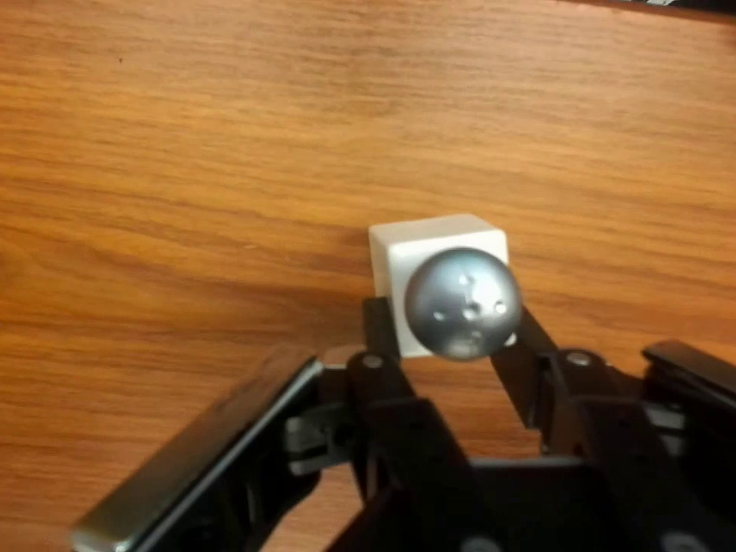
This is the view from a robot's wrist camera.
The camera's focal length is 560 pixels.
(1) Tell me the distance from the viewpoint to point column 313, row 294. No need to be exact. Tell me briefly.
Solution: Point column 313, row 294 sits 23 cm from the camera.
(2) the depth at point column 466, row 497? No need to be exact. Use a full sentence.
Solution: Measured from the camera, point column 466, row 497 is 8 cm away.
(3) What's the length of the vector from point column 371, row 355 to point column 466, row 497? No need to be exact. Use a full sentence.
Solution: The direct distance between point column 371, row 355 and point column 466, row 497 works out to 5 cm.
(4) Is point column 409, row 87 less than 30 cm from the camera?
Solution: Yes.
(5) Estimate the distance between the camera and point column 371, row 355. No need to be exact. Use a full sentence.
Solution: Relative to the camera, point column 371, row 355 sits at a depth of 13 cm.
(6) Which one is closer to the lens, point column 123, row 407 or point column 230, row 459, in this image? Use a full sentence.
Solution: Between point column 123, row 407 and point column 230, row 459, the one that comes first in depth is point column 230, row 459.
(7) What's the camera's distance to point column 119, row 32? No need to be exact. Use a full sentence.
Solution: Looking through the camera, point column 119, row 32 is about 21 cm away.
